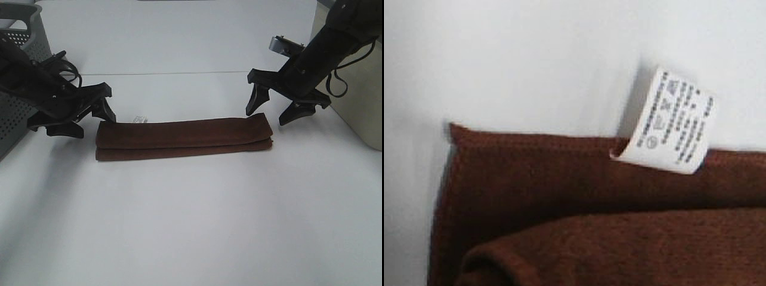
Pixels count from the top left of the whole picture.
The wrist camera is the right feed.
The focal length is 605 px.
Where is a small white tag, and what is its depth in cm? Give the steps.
Location: (668, 119)
Edge pixels: (651, 167), (695, 82)
Span in the image = √((695 − 651)² + (167 − 82)²) = 96 px
Physical span ≈ 2.9 cm
Distance from the camera = focal length × physical span ÷ span in the image = 605 × 2.9 ÷ 96 = 18.3 cm
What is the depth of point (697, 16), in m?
0.200
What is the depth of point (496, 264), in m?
0.139
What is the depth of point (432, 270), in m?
0.160
